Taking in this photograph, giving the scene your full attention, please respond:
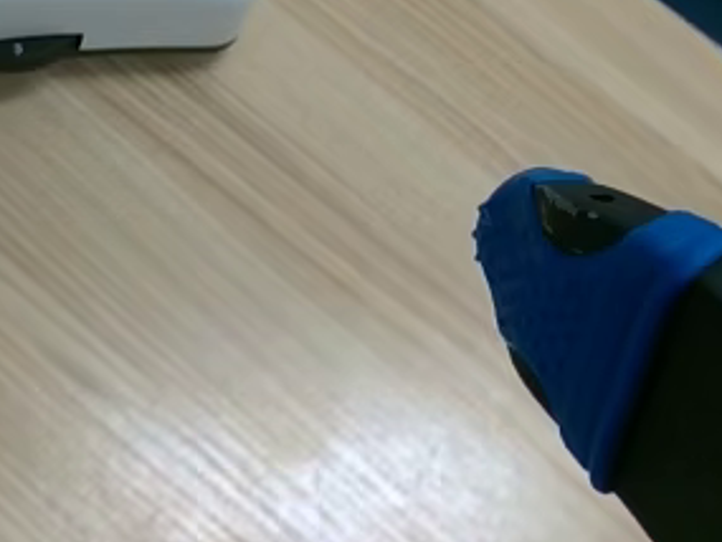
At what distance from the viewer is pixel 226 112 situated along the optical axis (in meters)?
0.36

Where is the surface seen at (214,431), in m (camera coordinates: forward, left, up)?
(0.307, 0.046, -0.049)

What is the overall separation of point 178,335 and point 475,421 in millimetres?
104

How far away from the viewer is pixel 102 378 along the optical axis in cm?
30.0

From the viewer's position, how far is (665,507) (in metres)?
0.10

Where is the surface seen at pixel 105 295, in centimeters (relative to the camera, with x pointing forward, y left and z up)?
(31.2, 8.2, -0.8)

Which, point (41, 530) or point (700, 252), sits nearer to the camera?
point (700, 252)

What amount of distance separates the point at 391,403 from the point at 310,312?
4.0cm

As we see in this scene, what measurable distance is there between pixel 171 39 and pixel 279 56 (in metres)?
0.05

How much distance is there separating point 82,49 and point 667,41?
27.8cm

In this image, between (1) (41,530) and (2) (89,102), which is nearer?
(1) (41,530)

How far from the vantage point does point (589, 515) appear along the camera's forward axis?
13.70 inches

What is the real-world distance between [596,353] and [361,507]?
0.725 feet

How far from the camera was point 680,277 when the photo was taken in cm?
9.6

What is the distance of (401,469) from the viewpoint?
328mm

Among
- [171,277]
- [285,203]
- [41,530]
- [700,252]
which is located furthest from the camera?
[285,203]

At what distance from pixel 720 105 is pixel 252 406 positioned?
274mm

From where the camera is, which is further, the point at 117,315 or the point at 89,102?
the point at 89,102

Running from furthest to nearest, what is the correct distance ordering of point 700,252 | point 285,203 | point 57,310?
point 285,203, point 57,310, point 700,252

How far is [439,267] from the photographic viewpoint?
368 millimetres

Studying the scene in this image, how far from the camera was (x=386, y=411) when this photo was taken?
33.5 centimetres

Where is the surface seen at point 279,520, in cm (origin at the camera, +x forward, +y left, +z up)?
(30.4, 2.5, -7.4)

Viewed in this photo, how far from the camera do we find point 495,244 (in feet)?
0.41
